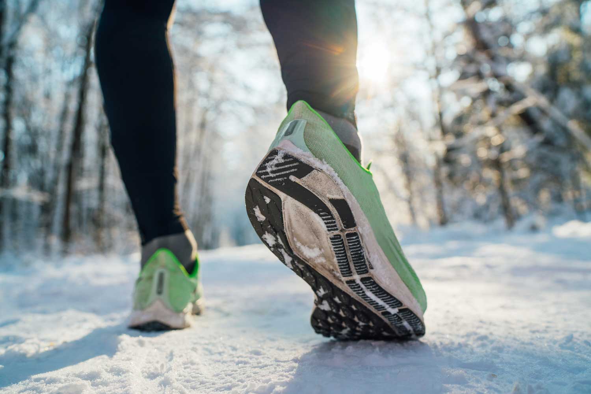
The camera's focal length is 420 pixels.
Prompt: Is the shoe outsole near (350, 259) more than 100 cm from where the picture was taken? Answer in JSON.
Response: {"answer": false}

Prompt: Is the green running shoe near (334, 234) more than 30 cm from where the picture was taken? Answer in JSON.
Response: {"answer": true}

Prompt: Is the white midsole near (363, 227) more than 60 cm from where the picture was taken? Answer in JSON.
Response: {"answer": false}

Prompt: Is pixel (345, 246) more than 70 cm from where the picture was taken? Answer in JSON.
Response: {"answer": false}

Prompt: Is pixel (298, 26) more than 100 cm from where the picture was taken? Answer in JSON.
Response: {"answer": false}

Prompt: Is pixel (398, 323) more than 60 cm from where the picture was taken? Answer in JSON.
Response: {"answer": false}

